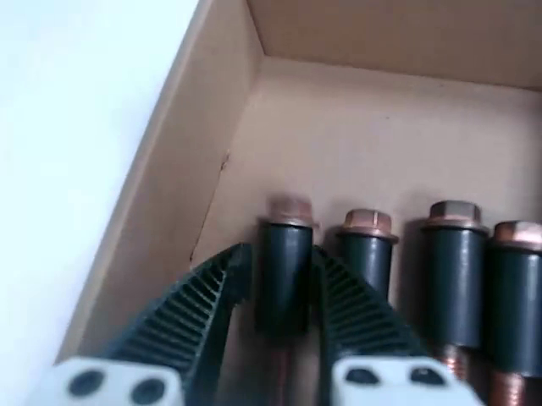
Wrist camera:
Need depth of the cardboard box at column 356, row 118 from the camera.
Roughly 0.163 m from the viewpoint.
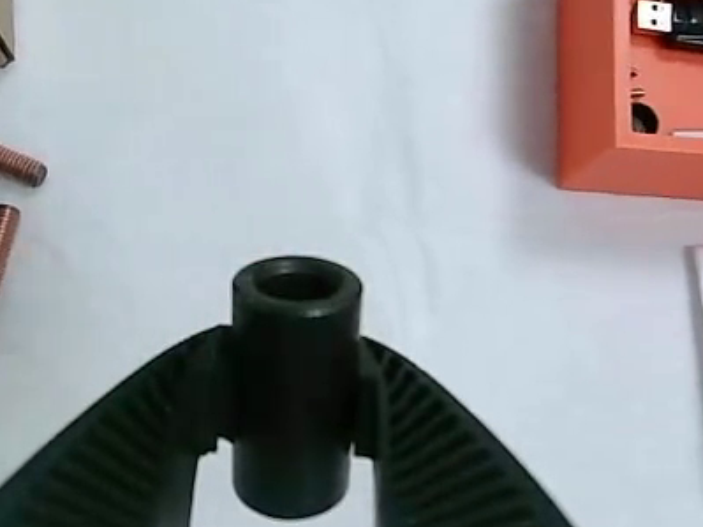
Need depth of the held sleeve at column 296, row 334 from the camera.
Roughly 0.124 m from the viewpoint.
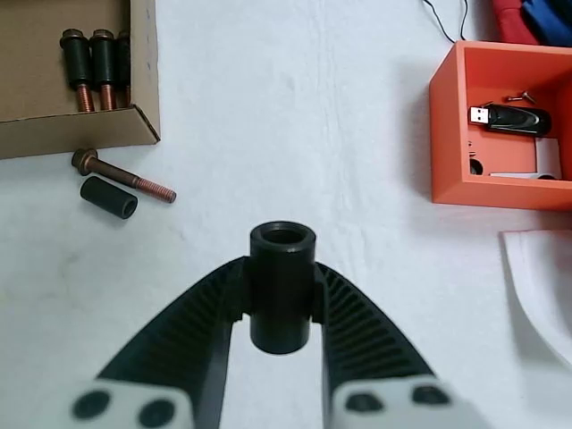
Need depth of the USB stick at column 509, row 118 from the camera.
Roughly 0.302 m from the viewpoint.
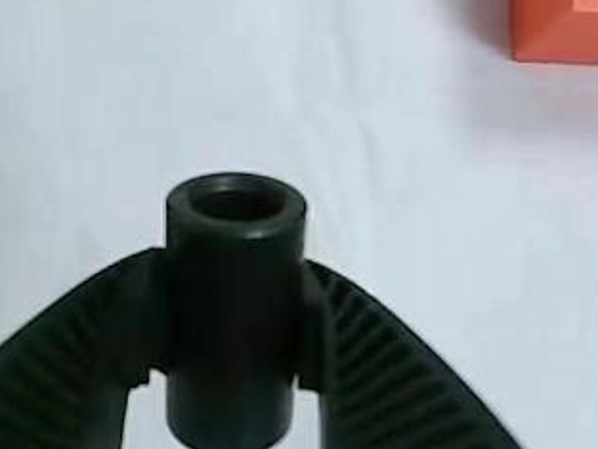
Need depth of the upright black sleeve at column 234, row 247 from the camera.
Roughly 0.125 m from the viewpoint.
